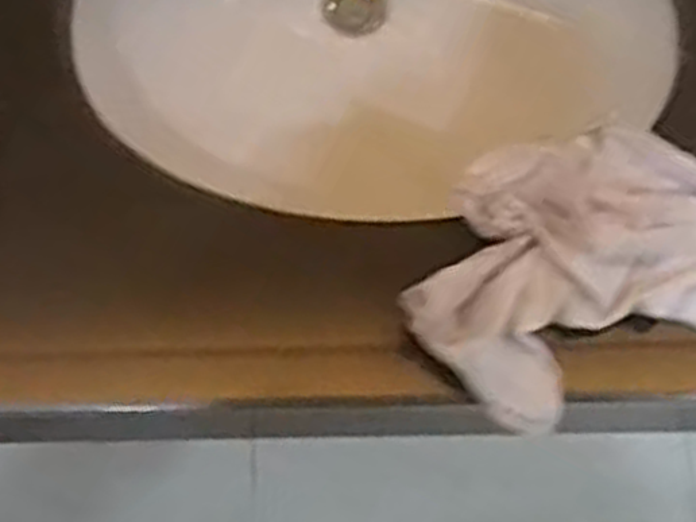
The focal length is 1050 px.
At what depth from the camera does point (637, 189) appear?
0.65 metres

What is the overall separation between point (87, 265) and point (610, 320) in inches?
18.76

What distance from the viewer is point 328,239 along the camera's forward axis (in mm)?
945

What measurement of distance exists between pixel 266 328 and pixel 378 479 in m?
0.55

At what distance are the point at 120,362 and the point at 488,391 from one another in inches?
17.45

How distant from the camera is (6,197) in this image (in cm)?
87.4

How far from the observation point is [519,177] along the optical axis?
0.66 m

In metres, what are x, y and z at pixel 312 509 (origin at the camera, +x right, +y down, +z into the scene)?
(-0.049, 0.337, 1.421)

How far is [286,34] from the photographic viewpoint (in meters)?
0.94

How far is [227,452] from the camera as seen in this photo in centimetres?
140.9

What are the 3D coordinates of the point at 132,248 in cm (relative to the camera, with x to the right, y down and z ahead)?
(-19.1, -1.1, 92.7)

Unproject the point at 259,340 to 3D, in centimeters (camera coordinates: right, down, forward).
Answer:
(-8.2, 7.4, 97.0)

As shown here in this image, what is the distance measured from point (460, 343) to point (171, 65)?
424 mm

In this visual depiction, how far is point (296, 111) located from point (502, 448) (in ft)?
2.25

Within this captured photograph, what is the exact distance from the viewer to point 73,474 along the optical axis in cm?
139.5

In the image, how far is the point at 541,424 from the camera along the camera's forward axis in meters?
0.65

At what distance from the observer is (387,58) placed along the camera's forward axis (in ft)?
3.15

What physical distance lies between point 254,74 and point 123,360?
28.8 cm
